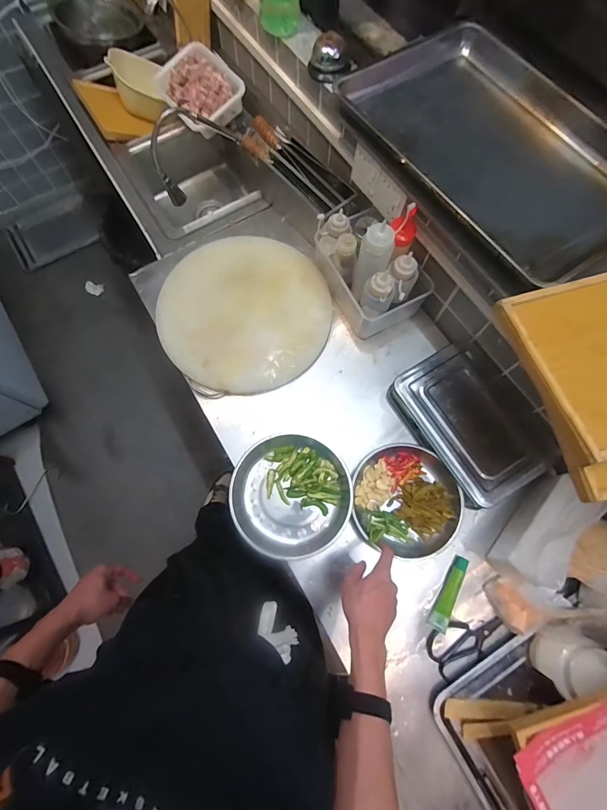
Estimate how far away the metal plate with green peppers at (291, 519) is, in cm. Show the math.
Opposite edges: (289, 434), (289, 560)
Physical size: about 26.9 cm
Size in the image = 560 - 434 = 126 px
Focal length: about 350 px
Distance from the camera = focal length * physical size / size in the image = 350 * 26.9 / 126 = 74.7 cm
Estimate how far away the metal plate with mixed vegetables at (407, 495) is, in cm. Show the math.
Opposite edges: (407, 444), (407, 559)
Physical size: about 24.4 cm
Size in the image = 559 - 444 = 115 px
Distance from the camera = focal length * physical size / size in the image = 350 * 24.4 / 115 = 74.3 cm
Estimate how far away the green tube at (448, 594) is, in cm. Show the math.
Opposite edges: (460, 555), (435, 630)
Physical size: about 15.7 cm
Size in the image = sqrt((460 - 435)^2 + (630 - 555)^2) = 79 px
Distance from the camera = focal length * physical size / size in the image = 350 * 15.7 / 79 = 69.6 cm
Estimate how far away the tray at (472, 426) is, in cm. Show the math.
Opposite edges: (424, 359), (526, 485)
Physical size: about 35.6 cm
Size in the image = sqrt((526 - 424)^2 + (485 - 359)^2) = 162 px
Distance from the camera = focal length * physical size / size in the image = 350 * 35.6 / 162 = 76.9 cm
